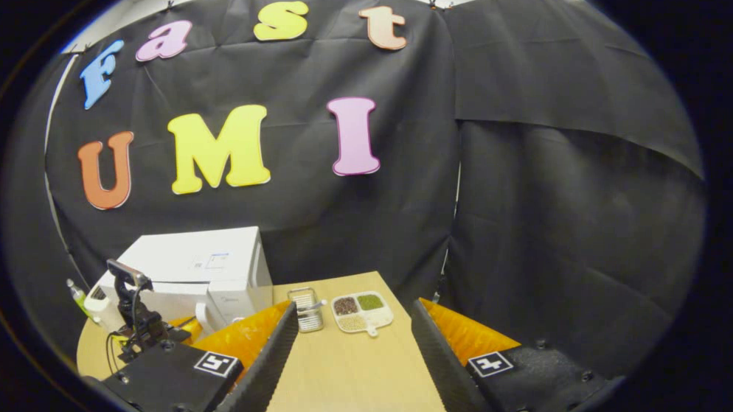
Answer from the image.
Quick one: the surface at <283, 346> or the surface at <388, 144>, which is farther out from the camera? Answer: the surface at <388, 144>
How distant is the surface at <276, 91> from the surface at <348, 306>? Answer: 78.6 centimeters
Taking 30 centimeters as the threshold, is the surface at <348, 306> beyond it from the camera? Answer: yes
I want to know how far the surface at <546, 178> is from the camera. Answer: 56.9 centimeters
